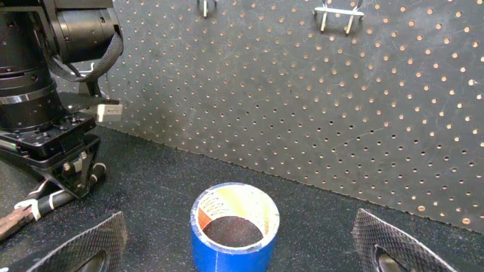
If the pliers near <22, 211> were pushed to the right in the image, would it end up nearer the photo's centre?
yes
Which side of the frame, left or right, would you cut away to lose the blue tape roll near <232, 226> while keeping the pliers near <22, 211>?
right
